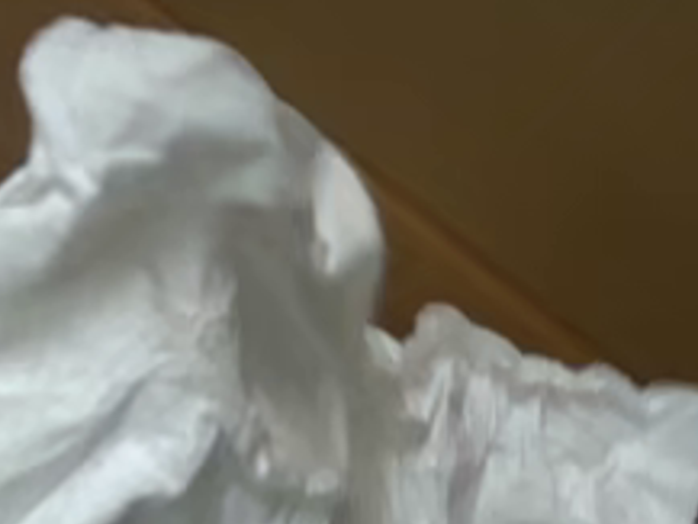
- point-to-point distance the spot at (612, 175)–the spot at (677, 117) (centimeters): 4.0
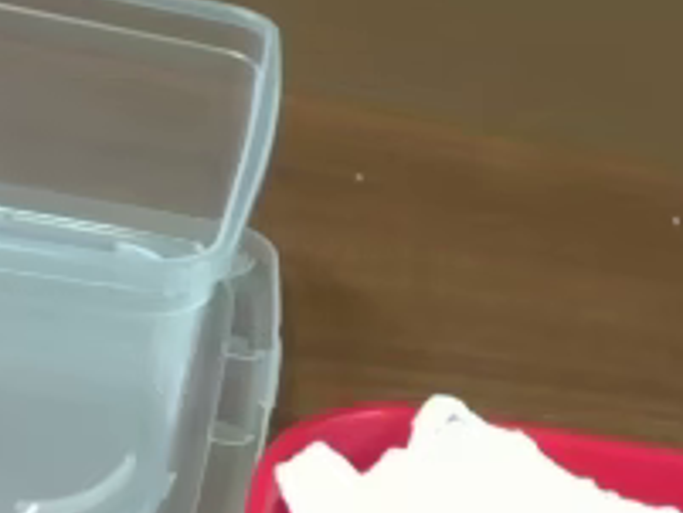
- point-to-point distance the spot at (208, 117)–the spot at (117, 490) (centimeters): 15.5
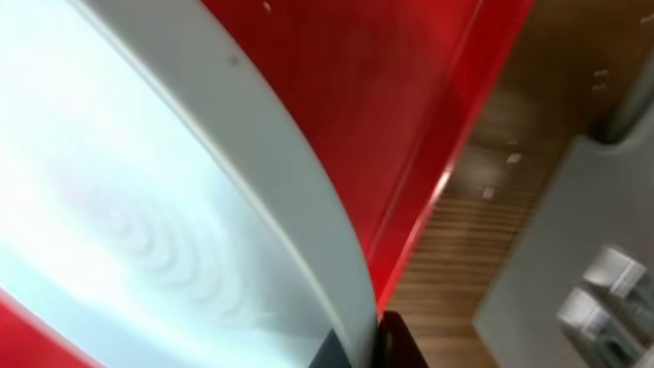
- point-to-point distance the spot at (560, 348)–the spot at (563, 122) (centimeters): 12.5
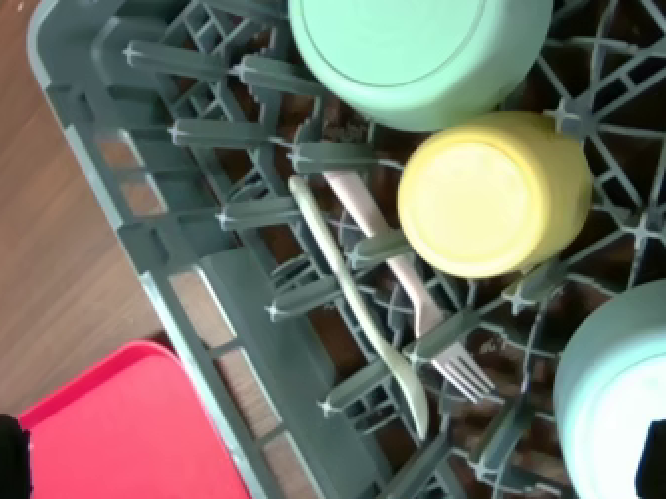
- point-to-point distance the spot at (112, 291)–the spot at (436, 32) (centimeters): 34.4
